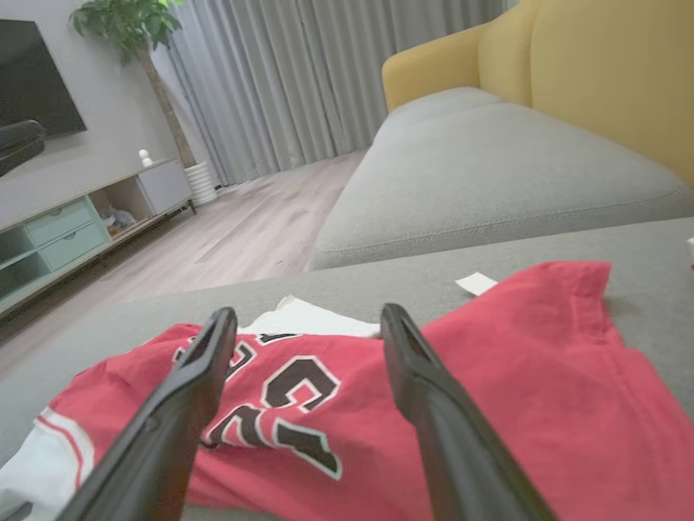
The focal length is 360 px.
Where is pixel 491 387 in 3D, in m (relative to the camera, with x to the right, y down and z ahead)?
(0.067, 0.060, 0.171)

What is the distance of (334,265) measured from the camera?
1.958 feet

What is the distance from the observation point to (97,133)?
2.568 meters

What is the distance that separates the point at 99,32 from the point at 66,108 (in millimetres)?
833

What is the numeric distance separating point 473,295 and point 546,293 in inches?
2.70

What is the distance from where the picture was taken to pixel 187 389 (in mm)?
74

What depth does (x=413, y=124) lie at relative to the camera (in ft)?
4.613

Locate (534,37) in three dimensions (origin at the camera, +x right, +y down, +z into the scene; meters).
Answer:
(0.605, -0.721, 1.270)

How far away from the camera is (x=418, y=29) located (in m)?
3.190

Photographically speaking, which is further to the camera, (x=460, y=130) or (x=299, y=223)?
(x=299, y=223)

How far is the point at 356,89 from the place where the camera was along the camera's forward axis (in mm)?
3449

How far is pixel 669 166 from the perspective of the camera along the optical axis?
591 mm

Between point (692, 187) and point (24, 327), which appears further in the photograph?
point (24, 327)

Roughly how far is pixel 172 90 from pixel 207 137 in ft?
1.789

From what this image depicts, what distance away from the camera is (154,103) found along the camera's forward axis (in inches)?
125.80

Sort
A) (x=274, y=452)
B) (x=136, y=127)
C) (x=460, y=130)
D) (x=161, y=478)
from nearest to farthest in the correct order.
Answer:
(x=161, y=478)
(x=274, y=452)
(x=460, y=130)
(x=136, y=127)

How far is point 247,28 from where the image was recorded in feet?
10.966

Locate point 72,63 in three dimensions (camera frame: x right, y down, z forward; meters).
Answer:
(-1.991, -1.450, 2.441)

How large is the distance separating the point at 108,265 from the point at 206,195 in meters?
1.220

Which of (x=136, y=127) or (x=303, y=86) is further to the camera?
(x=303, y=86)

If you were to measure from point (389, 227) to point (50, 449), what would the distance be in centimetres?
50.1

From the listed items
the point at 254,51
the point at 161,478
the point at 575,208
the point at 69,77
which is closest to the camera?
the point at 161,478

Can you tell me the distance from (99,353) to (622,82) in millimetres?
965
